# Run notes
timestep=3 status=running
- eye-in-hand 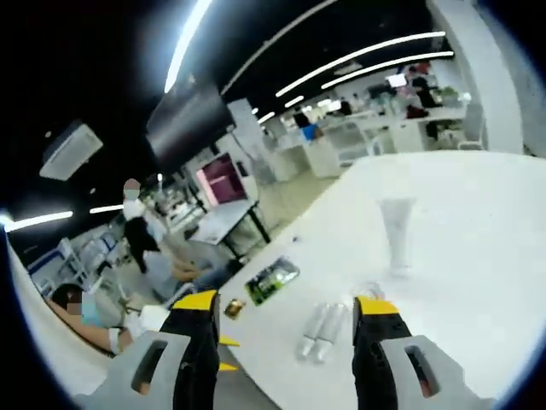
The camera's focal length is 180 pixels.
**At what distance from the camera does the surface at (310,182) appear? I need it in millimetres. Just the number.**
3233

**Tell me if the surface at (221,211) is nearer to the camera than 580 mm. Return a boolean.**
false

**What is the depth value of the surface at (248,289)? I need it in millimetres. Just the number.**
496

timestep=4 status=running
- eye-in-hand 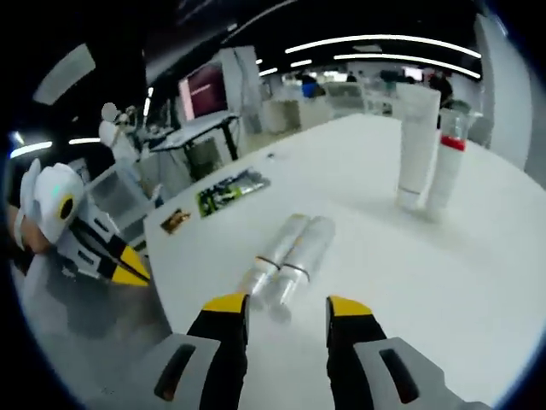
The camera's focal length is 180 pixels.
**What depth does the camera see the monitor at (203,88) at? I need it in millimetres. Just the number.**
533

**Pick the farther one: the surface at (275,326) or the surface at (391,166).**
surface at (391,166)

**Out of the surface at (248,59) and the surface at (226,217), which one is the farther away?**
surface at (248,59)

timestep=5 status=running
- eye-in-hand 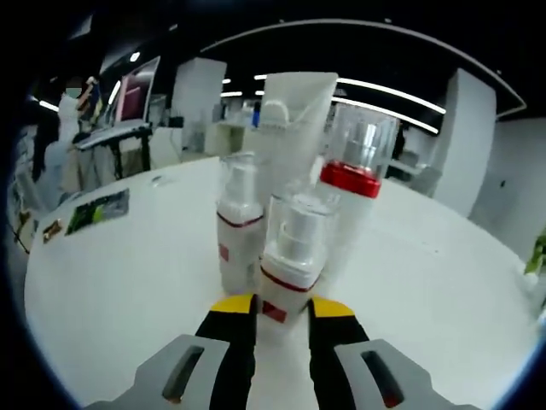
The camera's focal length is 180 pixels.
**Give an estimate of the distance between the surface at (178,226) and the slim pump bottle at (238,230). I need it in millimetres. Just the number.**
166

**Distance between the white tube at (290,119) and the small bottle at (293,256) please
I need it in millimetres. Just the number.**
82

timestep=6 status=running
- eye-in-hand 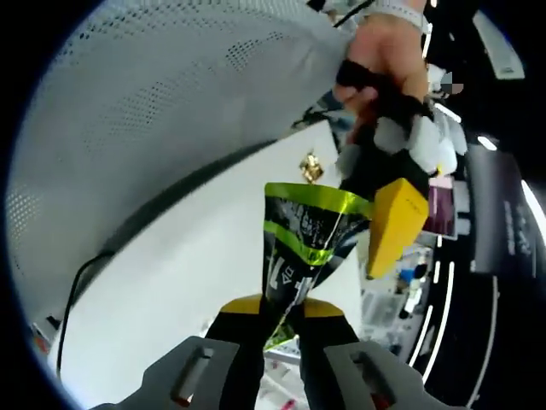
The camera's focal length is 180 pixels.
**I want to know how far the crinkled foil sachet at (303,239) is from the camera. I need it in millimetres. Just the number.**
72

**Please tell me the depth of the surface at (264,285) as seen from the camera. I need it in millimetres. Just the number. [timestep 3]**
479

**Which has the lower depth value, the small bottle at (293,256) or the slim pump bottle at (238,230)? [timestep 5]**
small bottle

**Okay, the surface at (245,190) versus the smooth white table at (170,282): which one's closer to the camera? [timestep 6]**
smooth white table at (170,282)

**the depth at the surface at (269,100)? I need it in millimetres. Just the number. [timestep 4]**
2972

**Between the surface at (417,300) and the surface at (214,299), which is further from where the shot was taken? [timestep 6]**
surface at (417,300)

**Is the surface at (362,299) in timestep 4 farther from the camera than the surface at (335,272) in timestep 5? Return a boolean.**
true

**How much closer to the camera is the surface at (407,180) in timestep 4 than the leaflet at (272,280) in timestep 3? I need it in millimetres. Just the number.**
271

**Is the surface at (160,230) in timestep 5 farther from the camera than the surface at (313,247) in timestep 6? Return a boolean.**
true

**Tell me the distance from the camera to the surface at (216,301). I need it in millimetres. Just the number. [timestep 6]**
229

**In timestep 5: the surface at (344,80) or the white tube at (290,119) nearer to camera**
white tube at (290,119)

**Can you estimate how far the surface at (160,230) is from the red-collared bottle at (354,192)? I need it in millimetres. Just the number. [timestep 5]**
244

